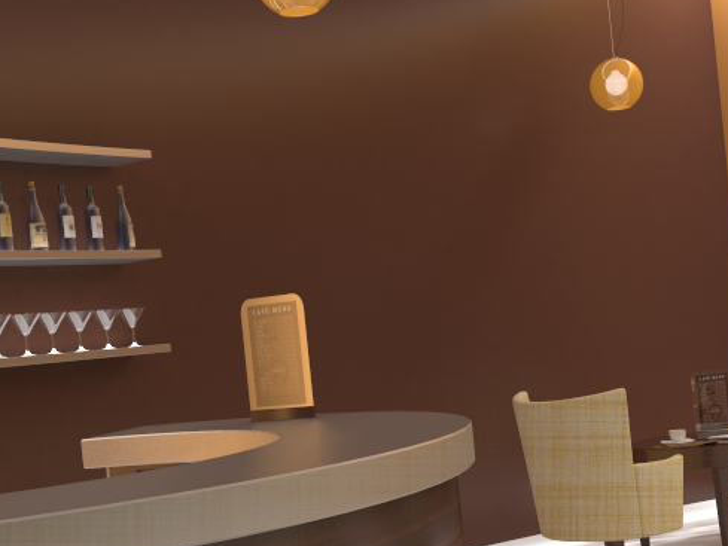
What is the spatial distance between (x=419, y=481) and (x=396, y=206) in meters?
4.56

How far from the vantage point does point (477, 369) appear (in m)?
7.53

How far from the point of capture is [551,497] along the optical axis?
5.88m

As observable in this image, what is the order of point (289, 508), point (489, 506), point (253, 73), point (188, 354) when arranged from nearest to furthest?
point (289, 508) < point (188, 354) < point (253, 73) < point (489, 506)

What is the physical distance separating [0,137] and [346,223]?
6.86ft

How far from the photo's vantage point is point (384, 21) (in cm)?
739

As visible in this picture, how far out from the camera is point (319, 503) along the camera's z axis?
254 cm

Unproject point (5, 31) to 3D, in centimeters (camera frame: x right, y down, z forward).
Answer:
(-152, -102, 568)

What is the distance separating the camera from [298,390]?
4352 millimetres

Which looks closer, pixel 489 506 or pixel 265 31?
pixel 265 31

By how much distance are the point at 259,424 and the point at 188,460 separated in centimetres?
26

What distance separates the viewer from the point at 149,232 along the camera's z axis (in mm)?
6202

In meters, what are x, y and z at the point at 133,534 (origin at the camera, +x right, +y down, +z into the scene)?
(-0.40, 0.46, 2.27)

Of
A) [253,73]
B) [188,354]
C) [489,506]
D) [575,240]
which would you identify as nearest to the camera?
[188,354]

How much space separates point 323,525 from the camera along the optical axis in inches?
103

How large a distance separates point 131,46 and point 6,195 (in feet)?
3.53

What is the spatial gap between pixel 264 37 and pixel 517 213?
6.24 ft

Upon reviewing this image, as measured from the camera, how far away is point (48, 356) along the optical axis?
17.5 feet

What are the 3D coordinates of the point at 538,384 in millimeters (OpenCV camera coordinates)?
(1028, 660, 7759)

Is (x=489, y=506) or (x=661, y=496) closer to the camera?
(x=661, y=496)

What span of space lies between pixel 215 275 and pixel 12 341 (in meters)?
1.24

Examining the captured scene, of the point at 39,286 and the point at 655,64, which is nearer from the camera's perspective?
the point at 39,286

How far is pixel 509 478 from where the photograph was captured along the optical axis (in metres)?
7.58
